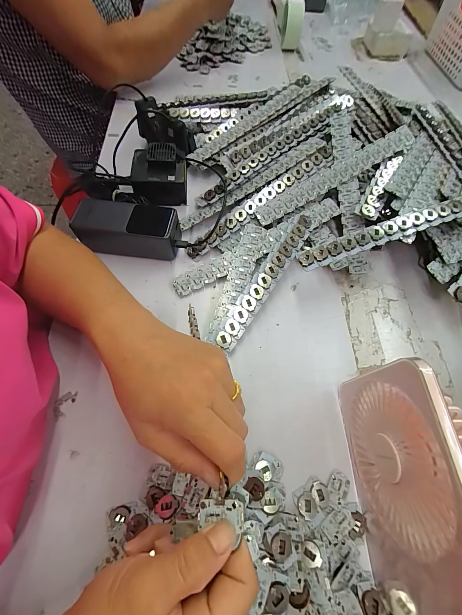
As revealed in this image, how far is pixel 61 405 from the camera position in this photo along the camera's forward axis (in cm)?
28.3

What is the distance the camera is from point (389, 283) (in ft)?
1.18

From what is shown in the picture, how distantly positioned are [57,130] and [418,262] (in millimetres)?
838

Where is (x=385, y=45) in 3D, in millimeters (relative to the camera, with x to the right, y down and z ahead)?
(363, -618, 615)

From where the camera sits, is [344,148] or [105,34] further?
[105,34]

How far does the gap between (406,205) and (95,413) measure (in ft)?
1.47

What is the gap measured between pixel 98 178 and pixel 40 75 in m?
0.38

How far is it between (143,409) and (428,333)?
0.35m

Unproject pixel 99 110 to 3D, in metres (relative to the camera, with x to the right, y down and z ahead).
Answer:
(-0.315, -0.473, 0.627)

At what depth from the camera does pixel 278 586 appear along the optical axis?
0.21 m

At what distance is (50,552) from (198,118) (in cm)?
61.3

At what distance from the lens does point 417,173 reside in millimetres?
360

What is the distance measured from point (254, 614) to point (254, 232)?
37.3cm

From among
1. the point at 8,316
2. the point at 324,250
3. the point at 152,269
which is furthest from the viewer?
the point at 152,269

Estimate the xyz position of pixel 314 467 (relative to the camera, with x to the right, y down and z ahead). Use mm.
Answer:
(84, 161, 262)

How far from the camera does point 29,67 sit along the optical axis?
0.54 metres

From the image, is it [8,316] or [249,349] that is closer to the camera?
[8,316]

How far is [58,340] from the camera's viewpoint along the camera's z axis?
314 millimetres

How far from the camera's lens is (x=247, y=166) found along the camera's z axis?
1.309ft

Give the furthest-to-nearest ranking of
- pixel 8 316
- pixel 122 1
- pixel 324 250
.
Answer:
1. pixel 122 1
2. pixel 324 250
3. pixel 8 316

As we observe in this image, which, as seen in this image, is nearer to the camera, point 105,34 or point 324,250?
point 324,250

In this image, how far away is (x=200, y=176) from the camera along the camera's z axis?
448mm

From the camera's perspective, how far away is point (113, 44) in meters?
0.48
